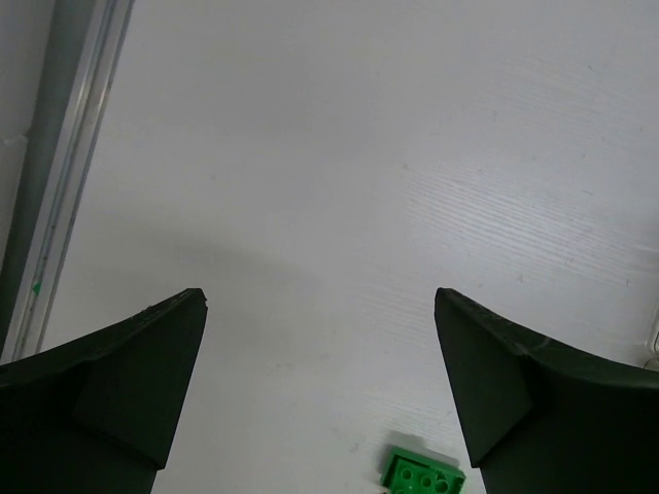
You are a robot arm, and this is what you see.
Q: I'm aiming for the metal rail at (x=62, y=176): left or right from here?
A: Easy: left.
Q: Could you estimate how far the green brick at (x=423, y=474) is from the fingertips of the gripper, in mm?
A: My estimate: 252 mm.
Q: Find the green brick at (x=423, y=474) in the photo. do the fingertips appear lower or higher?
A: The fingertips are higher in the photo.
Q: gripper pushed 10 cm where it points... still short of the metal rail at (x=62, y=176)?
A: yes
